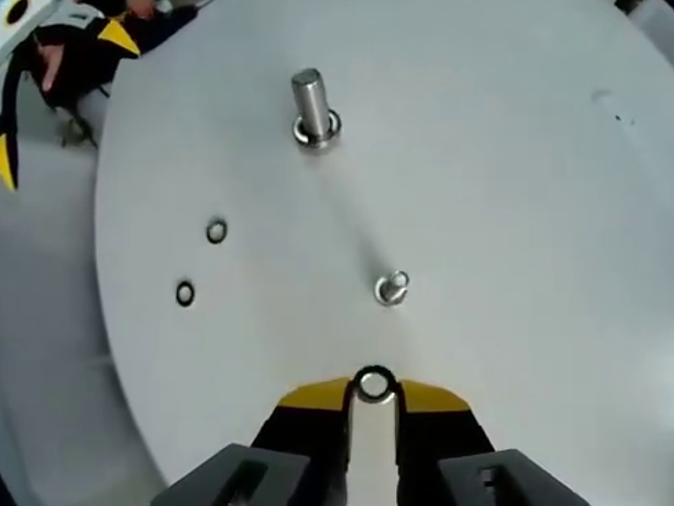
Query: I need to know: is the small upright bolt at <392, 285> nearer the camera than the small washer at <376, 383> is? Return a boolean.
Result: false
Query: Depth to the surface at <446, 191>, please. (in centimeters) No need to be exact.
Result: roughly 20 centimeters
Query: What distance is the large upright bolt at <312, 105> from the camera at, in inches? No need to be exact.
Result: roughly 7 inches
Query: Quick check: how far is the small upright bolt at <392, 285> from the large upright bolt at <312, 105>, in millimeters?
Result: roughly 125 millimeters
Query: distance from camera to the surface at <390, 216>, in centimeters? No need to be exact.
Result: roughly 20 centimeters
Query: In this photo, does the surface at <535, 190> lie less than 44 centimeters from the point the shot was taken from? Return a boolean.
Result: true
